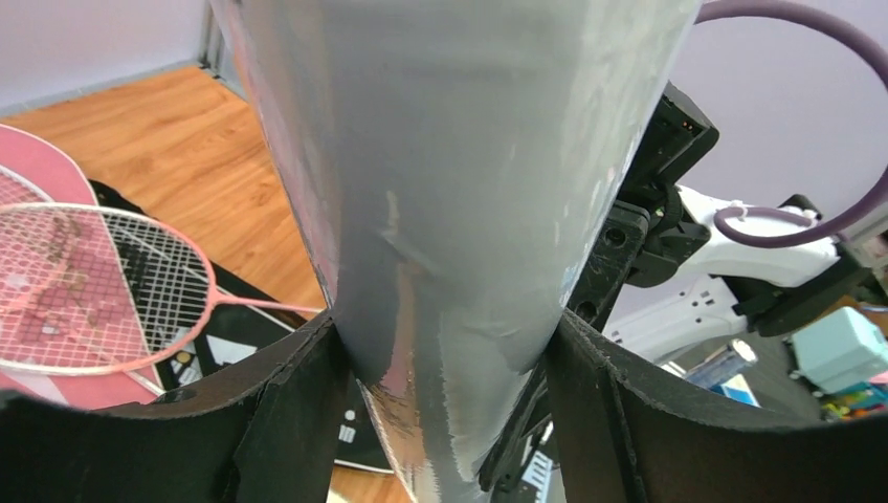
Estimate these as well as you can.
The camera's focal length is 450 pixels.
The side of the image the tube at (454, 112) must move toward to reach the pink racket at (69, 335) is the left.
the depth move for the pink racket at (69, 335) to reach the tube at (454, 112), relative to the camera, is closer
Along the image's vertical axis, the tube at (454, 112) is displaced from the pink racket at (69, 335) in this direction: up.
